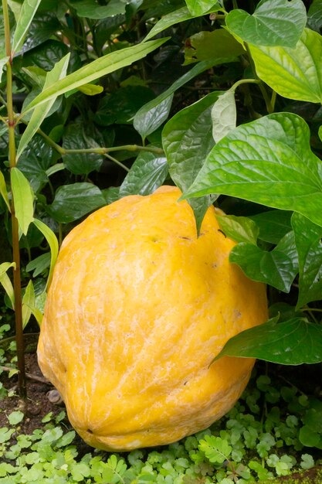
* **the large green leaf at (96, 70) distance from viewpoint:** 96.9cm
* **depth of the yellow pumpkin at (147, 323):** 96.1cm
* **distance camera to the point at (257, 162):** 81.9cm
* **closer one (the point at (188, 403), the point at (43, 174)):** the point at (188, 403)
* **the heart-shaped leaf at (190, 147) distance from lens:** 97.9cm
* **the point at (62, 272) depth (from camera):** 103.1cm
